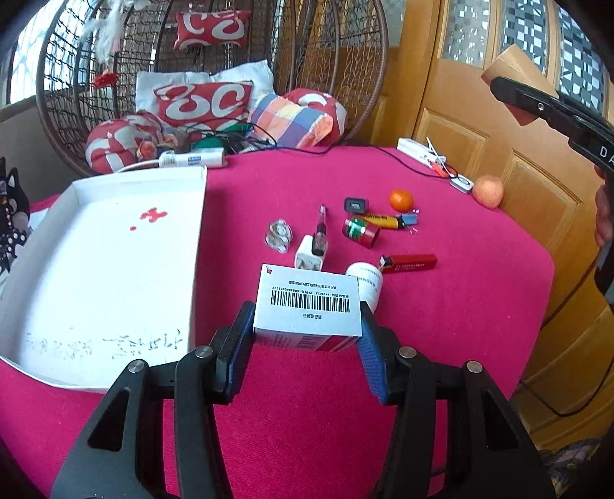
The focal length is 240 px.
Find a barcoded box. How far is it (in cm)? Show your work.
Pixel: (303, 309)
Opposite edges: (256, 304), (360, 316)
Span in the image = √((360 - 256)² + (316 - 304)²) = 105 px
Real span ≈ 4.6 cm
Depth = focal length × real span / span in the image = 240 × 4.6 / 105 = 10.5 cm
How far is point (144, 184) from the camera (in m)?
0.290
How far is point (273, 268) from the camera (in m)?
0.105
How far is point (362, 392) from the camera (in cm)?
15.3
